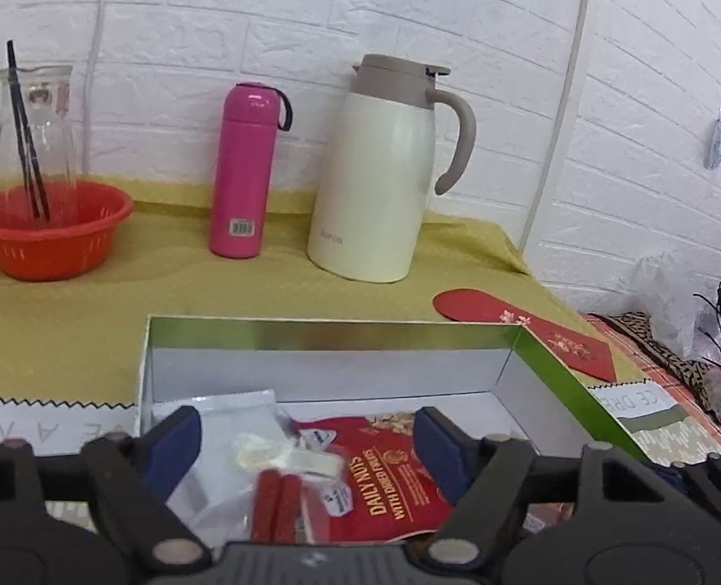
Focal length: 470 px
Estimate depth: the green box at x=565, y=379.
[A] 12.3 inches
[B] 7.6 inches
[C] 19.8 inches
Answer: A
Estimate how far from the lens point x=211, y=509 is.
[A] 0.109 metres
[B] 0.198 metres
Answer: B
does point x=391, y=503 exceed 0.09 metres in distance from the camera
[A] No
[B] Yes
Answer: B
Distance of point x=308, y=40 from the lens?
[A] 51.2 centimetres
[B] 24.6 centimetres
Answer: A
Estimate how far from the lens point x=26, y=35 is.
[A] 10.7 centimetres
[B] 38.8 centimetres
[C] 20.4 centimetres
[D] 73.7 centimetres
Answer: B
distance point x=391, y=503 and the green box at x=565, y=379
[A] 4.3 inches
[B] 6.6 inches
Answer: B
